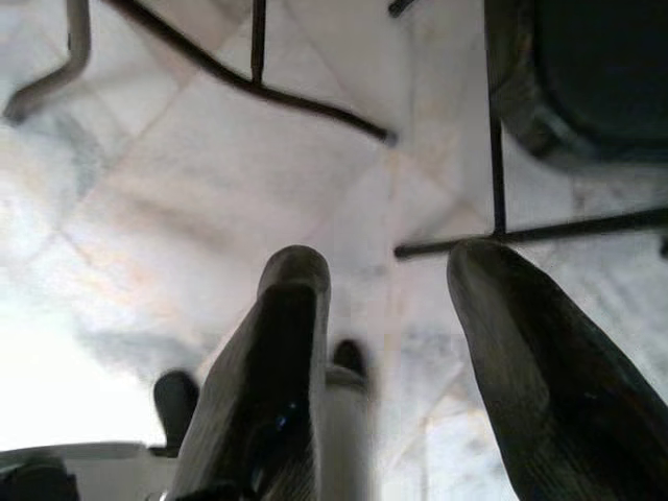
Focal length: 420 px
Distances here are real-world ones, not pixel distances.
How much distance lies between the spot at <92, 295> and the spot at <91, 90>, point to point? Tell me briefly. About 336 mm apart.
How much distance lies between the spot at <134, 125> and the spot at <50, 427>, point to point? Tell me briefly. About 489 mm apart.
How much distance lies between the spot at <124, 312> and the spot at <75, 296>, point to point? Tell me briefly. About 83 mm apart.
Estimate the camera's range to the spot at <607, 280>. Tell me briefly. About 669 mm.
